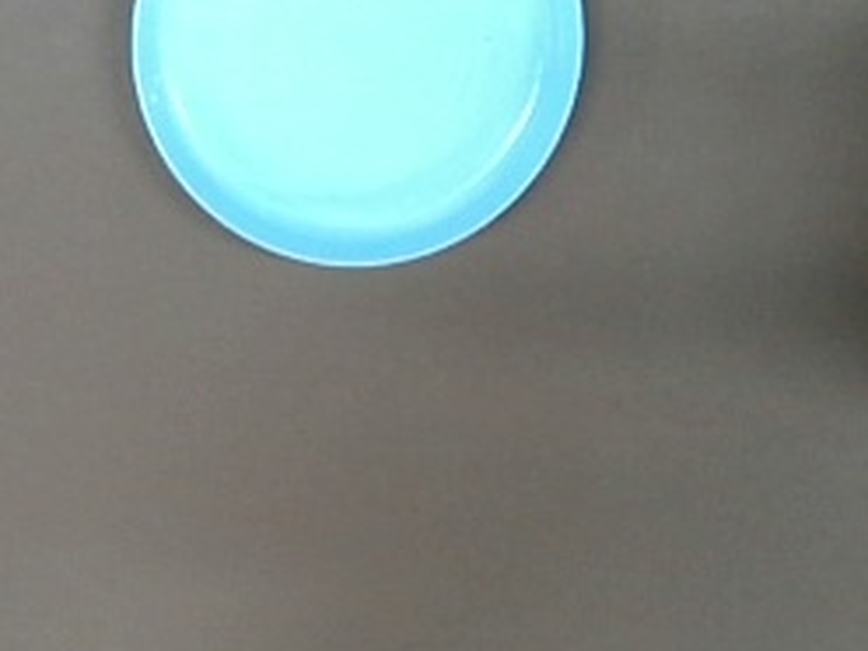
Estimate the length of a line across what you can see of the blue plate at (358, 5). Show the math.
True span ≈ 18.4 cm
Edge pixels: (134, 40), (582, 40)
Span in pixels = 582 - 134 = 448 px
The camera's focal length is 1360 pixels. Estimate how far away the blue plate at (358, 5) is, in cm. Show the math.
Depth = focal length · true span / span in pixels = 1360 · 18.4 / 448 = 55.9 cm
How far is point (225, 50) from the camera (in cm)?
57.0
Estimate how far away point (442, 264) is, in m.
0.598
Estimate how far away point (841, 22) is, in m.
0.565
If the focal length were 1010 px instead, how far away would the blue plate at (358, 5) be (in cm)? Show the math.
Depth = focal length · true span / span in pixels = 1010 · 18.4 / 448 = 41.5 cm
